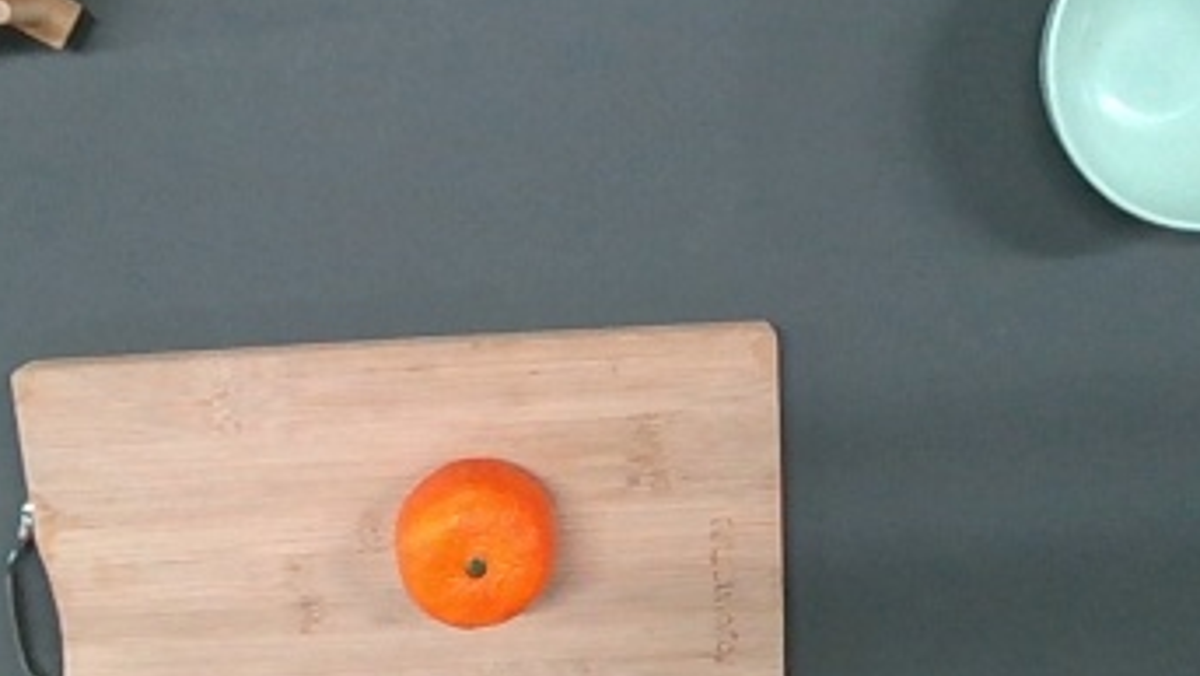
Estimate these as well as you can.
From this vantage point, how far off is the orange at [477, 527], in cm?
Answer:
54.4 centimetres
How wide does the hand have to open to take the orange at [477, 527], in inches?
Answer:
2.5 inches
